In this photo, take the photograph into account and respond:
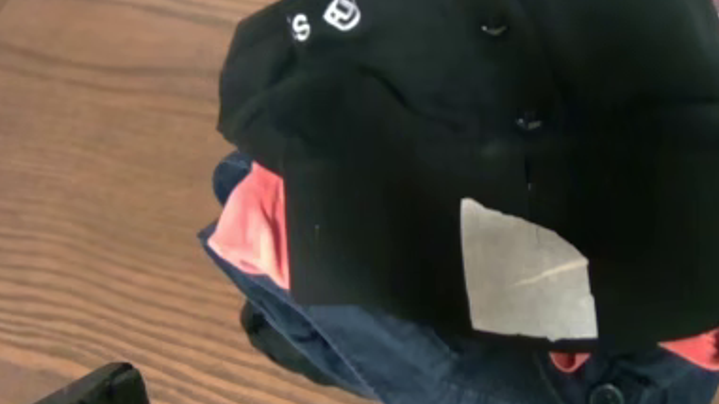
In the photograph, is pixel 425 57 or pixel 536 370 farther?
pixel 536 370

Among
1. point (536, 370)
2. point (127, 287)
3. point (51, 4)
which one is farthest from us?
point (51, 4)

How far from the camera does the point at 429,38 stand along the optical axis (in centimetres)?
23.2

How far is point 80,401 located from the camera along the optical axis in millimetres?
85

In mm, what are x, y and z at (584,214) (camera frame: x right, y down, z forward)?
(81, 4, 213)

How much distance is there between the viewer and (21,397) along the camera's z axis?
1.337 feet

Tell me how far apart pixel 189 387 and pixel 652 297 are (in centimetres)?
28.0

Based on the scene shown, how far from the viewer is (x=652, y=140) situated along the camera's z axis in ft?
0.70

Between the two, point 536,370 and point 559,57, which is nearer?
point 559,57

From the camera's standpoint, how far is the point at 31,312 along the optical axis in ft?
1.41

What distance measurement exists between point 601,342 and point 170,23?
0.42 m

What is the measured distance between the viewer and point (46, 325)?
0.42m

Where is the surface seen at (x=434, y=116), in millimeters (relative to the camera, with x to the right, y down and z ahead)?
(29, -32, 225)

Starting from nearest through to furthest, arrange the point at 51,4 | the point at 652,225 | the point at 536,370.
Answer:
the point at 652,225 < the point at 536,370 < the point at 51,4

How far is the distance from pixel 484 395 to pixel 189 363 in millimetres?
199

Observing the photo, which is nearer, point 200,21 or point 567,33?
point 567,33

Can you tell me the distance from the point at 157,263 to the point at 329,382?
0.474 ft

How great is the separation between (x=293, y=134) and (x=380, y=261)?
61mm

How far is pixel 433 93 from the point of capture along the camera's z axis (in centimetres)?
22.7

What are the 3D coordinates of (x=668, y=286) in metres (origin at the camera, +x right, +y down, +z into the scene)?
(0.114, 0.031, 0.214)

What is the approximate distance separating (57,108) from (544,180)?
414 mm

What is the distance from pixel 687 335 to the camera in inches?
8.71

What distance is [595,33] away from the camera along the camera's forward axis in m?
0.22
